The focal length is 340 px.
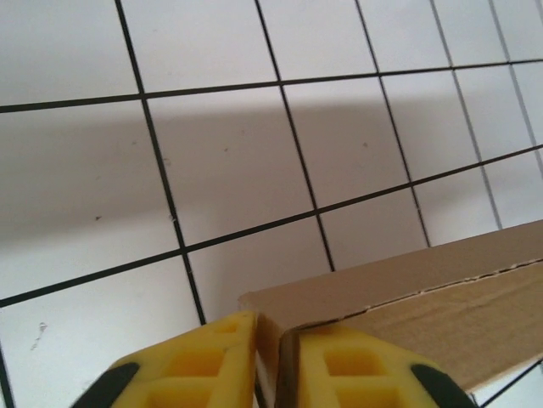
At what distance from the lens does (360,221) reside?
26.3cm

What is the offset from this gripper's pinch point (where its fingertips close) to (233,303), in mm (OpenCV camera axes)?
(-25, 28, 121)

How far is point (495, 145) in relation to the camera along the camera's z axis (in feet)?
1.13

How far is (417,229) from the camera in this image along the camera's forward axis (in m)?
0.28

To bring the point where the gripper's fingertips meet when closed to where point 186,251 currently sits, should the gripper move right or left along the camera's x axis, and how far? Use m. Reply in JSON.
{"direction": "left", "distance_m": 0.053}

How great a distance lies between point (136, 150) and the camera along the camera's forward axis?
8.04 inches

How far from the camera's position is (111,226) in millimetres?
193

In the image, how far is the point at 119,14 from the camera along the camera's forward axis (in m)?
0.21

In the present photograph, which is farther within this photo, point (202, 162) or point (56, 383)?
point (202, 162)

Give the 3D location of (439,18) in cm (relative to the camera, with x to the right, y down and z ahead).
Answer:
(17.2, -19.0, 33.8)

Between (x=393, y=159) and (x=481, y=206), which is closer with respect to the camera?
(x=393, y=159)

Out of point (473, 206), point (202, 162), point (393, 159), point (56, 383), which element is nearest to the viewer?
point (56, 383)

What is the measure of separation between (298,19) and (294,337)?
0.861 feet

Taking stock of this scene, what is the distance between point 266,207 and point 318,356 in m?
0.17

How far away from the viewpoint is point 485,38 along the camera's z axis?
1.196 ft

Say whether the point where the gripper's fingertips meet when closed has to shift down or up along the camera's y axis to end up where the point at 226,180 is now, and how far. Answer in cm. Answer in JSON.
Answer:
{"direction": "up", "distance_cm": 5.1}

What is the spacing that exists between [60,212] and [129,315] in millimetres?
69

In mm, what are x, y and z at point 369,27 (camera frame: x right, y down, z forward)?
(89, -159, 297)

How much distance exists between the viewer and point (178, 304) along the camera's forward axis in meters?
0.20

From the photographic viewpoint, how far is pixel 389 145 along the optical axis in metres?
0.29

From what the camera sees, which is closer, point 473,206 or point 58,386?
point 58,386

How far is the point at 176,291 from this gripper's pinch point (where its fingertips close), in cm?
12.4

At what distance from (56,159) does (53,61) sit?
5.8cm

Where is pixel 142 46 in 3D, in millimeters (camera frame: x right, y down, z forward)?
(-82, -103, 214)

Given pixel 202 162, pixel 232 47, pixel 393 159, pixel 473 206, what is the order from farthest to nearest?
pixel 473 206
pixel 393 159
pixel 232 47
pixel 202 162

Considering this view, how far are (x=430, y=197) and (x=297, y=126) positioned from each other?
140 millimetres

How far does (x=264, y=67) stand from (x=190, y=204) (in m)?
0.12
